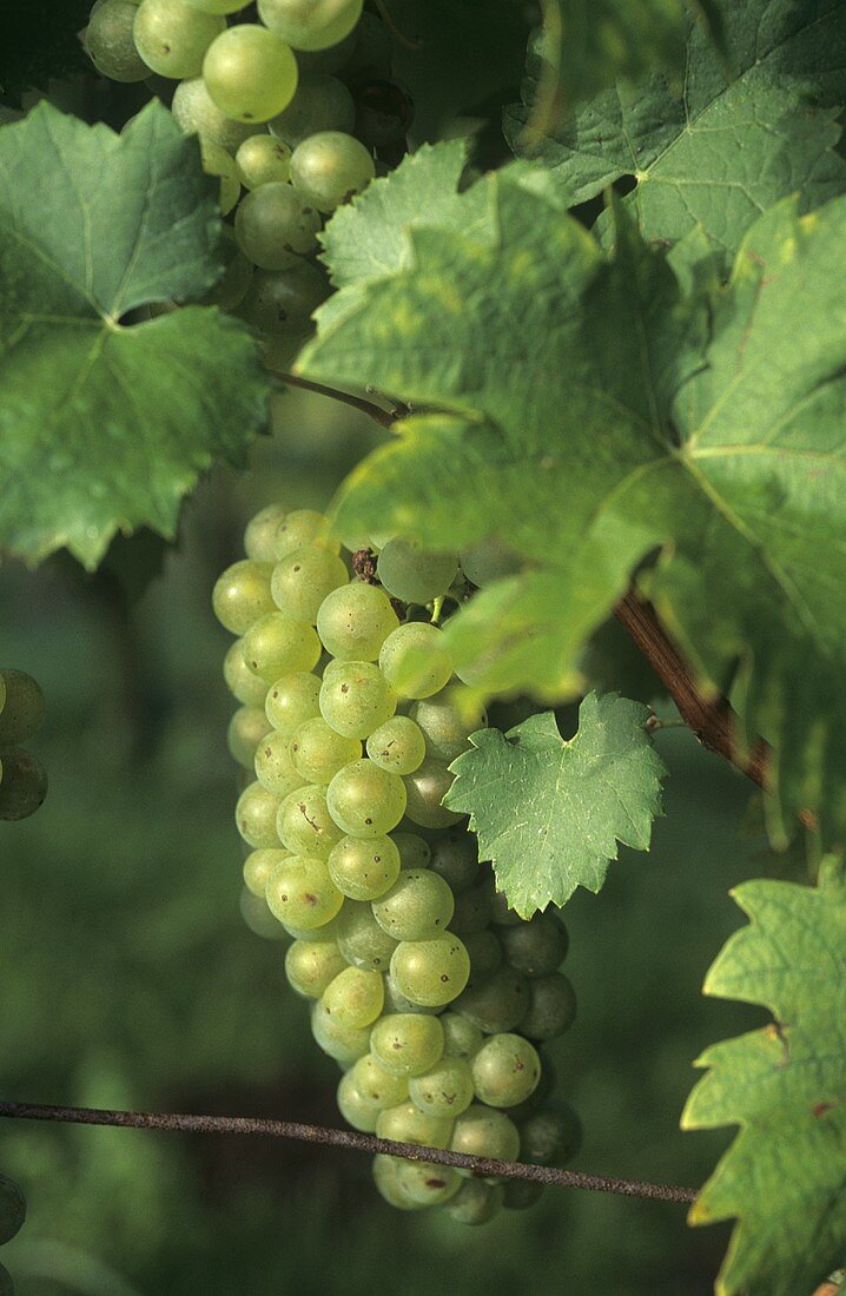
Prompt: Please tell me the depth of the grape bunch at pixel 389,858 as seen from the camera. (in centimetres) Digits only.
Response: 39.7

Prompt: Compare the depth of the green grape at pixel 250,73 and pixel 308,652. Which is farther?
Response: pixel 308,652

Prompt: What's the distance from my viewpoint to the green grape leaf at pixel 559,800? (in centimetres) Digits only.
Response: 38.9

Prompt: What's the camera depth reading for pixel 286,295? (in centimetres) Digits only.
Response: 37.6

Prompt: Checking: how far is the green grape at pixel 250,73 from the green grape leaf at pixel 559,800? (in centimetres) Digits only.
Response: 14.8

Prompt: how far away is pixel 32,191 from the camera in this shot
(in centimetres) Digits only.
Response: 34.7

Prompt: Could you tell me how far apart the grape bunch at pixel 389,858 and pixel 506,748 really are? (in centimetres) Digits only.
Response: 3.3

Prompt: Distance from pixel 286,295 to pixel 308,652? (in centimetres) Digits only.
Response: 7.7

